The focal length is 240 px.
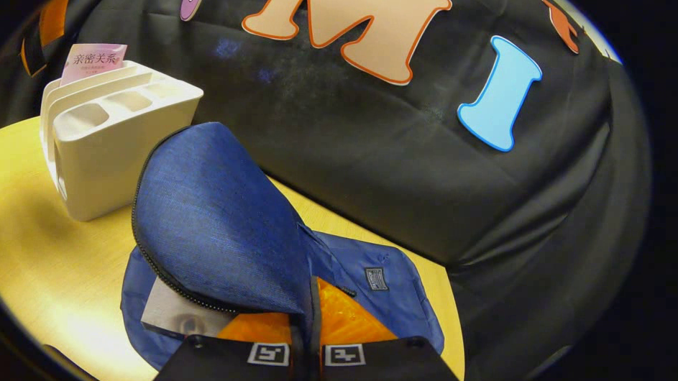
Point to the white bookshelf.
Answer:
(108, 134)

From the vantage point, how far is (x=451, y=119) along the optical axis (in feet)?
1.302

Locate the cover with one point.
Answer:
[221,216]

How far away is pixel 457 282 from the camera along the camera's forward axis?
1.877 feet

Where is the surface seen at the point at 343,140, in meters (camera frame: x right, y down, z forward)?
(0.010, -0.112, 0.447)

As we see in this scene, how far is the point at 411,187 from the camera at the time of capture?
1.532ft

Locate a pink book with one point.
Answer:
(92, 62)

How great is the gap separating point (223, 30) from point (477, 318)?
128.8 centimetres

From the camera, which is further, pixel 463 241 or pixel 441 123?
pixel 463 241

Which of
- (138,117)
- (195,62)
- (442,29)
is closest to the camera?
(138,117)

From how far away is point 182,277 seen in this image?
80mm

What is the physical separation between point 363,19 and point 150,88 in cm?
38.9

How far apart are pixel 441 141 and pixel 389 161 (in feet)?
0.382

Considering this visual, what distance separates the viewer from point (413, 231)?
51.0cm

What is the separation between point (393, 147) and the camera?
17.26 inches

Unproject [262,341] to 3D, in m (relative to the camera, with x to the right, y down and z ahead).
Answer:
(-0.029, 0.072, 0.072)

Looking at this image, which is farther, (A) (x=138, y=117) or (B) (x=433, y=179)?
(B) (x=433, y=179)

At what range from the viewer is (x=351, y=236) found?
1.526 ft

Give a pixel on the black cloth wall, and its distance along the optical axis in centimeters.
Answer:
(366, 134), 43.5 centimeters

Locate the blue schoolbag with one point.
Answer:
(373, 280)

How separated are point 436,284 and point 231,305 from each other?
0.497 m

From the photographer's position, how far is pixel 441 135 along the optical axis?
41.4 centimetres
